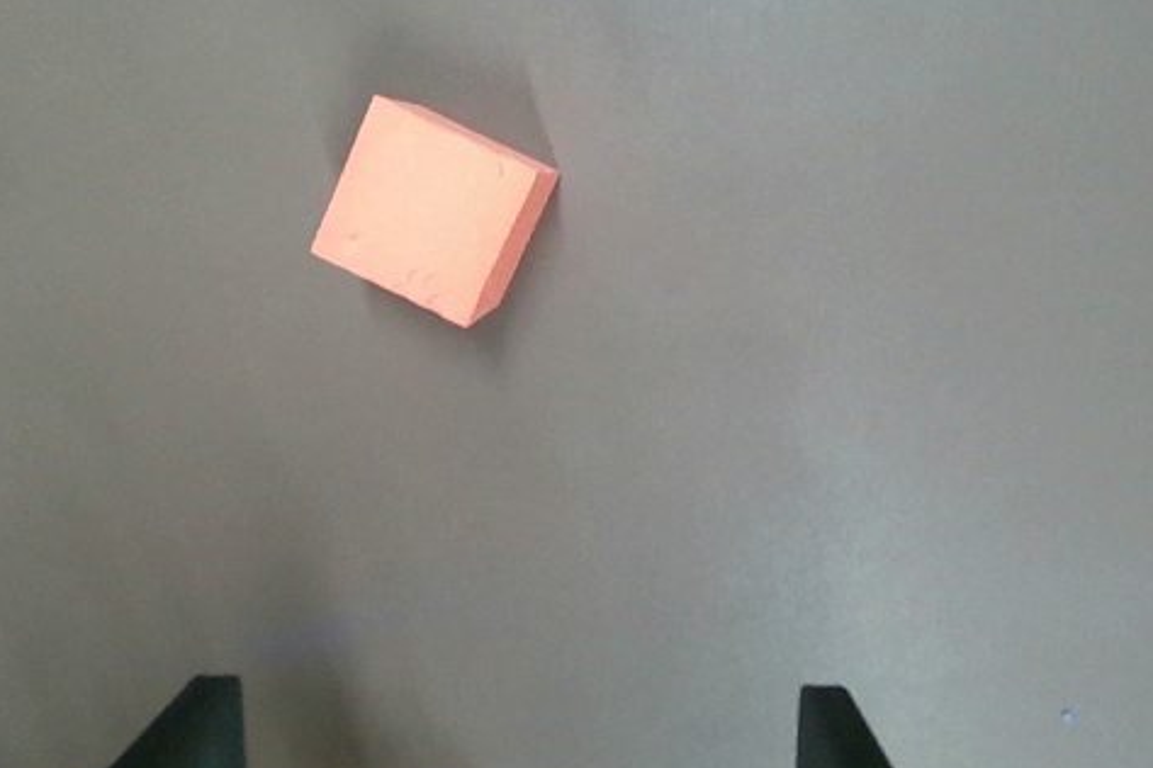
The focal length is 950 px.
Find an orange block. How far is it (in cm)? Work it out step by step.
Location: (436, 207)
Opposite edges: (393, 290), (469, 132)
Size in pixels = √((469 - 393)² + (290 - 132)²) = 175 px
Real size ≈ 6.0 cm
Depth = focal length × real size / size in pixels = 950 × 6.0 / 175 = 32.6 cm
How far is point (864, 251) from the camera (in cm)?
36.7
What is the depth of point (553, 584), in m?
0.416
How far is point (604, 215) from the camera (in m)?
0.375
